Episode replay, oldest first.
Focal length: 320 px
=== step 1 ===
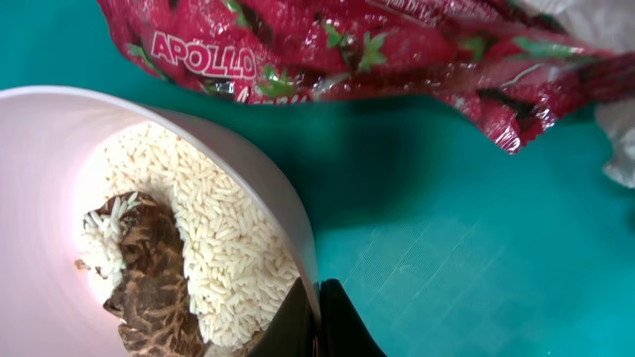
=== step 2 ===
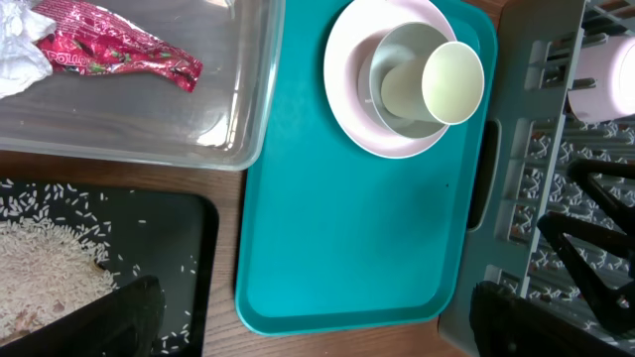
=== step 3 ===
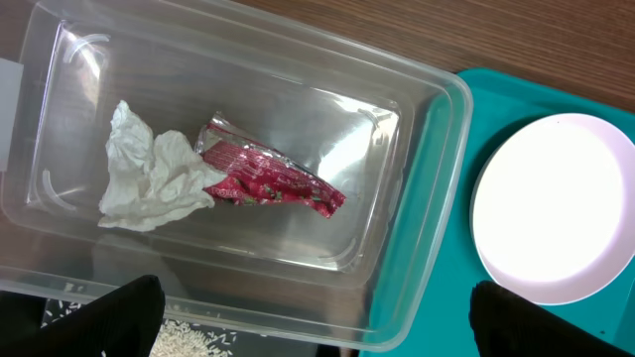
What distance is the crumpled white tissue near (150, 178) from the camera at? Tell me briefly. About 24.5 centimetres.
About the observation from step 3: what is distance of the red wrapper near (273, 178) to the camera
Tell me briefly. I'd say 25.9 centimetres.
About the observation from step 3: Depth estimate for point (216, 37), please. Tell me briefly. The camera is 26.7 centimetres from point (216, 37).
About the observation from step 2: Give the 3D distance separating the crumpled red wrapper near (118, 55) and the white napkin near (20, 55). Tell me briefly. About 5.9 centimetres, straight-line.
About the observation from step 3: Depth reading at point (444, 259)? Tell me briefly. Roughly 32.0 centimetres from the viewpoint.
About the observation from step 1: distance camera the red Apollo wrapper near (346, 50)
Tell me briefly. Approximately 7.4 centimetres.
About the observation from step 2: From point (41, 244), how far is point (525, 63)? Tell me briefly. Just about 55.2 centimetres.
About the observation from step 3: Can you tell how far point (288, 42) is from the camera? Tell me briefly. 21.0 centimetres from the camera.
